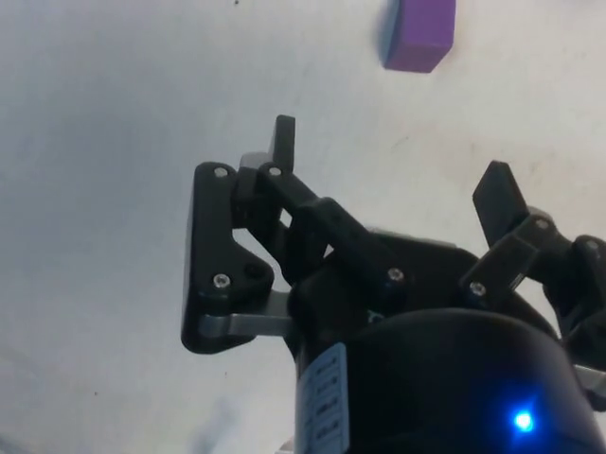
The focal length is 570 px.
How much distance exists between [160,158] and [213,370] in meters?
0.232

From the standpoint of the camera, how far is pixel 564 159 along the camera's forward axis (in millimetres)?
399

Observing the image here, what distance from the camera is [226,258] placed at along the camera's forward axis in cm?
14.9

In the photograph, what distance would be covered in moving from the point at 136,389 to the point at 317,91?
0.351m

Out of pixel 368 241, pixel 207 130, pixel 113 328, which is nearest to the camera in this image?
pixel 368 241

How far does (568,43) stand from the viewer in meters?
0.347

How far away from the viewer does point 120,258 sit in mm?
451

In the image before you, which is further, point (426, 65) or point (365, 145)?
point (365, 145)

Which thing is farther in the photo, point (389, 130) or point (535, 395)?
point (389, 130)

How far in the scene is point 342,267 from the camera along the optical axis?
149 millimetres

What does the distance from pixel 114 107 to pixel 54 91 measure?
3.6cm

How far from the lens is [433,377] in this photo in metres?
0.106

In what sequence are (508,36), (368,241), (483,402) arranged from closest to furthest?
(483,402) < (368,241) < (508,36)

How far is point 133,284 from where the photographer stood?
46.9cm

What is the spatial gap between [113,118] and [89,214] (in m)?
0.084

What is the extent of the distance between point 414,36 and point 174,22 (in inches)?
5.39

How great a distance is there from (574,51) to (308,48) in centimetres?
16.0

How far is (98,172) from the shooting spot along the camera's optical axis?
0.400 meters

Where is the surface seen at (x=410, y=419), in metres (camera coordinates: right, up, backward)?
(0.018, -0.032, -0.101)

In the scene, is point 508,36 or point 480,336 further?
point 508,36

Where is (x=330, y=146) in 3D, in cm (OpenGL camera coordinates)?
(1.8, 6.2, -38.9)

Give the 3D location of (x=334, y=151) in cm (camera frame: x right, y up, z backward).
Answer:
(2.0, 5.8, -39.1)

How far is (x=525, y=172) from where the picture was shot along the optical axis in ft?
1.329
